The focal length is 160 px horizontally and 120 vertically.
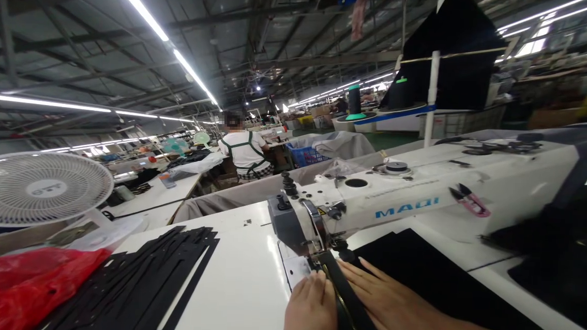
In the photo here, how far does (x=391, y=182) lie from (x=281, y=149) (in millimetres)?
2142

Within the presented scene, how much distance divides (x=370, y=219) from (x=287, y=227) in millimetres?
119

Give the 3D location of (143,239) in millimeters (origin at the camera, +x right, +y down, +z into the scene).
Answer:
(-509, 337, 485)

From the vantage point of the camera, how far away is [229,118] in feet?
4.634

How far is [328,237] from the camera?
0.242m

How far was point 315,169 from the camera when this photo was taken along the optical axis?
1059 millimetres

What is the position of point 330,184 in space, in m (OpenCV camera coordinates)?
(0.057, 0.041, 0.266)

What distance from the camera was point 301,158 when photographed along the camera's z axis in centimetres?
156.7

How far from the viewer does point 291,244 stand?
23.1 centimetres

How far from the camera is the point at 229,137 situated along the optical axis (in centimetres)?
144.7

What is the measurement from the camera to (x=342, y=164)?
105.1cm

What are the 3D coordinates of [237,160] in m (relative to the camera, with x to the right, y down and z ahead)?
(-0.529, -0.057, 1.472)

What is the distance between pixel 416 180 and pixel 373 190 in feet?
0.217

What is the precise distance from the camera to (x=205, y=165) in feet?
4.659

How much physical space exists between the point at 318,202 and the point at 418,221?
329 millimetres

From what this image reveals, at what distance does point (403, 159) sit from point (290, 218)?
269 millimetres

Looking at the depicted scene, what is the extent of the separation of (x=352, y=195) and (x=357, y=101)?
46.1cm

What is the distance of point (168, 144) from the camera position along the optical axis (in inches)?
86.84
